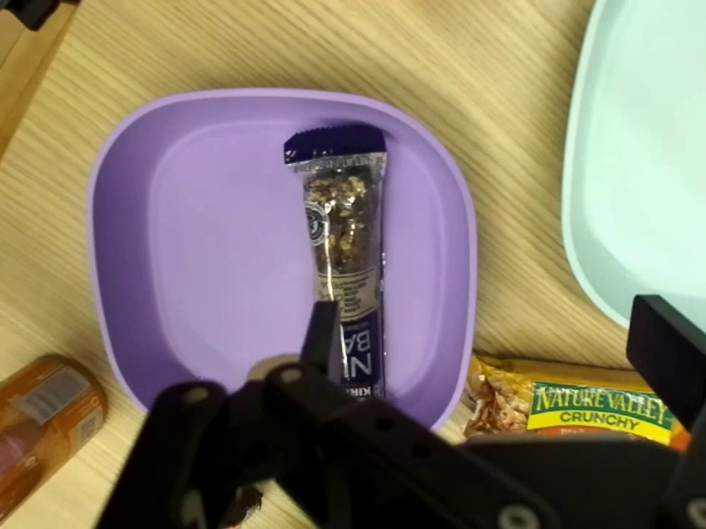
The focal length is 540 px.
In this photo, of the point at (549, 39) and the purple plate at (233, 220), the one closer to the camera is the point at (549, 39).
The distance between the lens and the point at (298, 59) is 25 cm.
The orange-wrapped granola bar at (596, 408) has a depth from the camera of 25 cm.
The depth of the point at (650, 91) is 22 cm.
Depth-wise, of the snack bar at (348, 243) and the point at (628, 450), the nearer is the point at (628, 450).
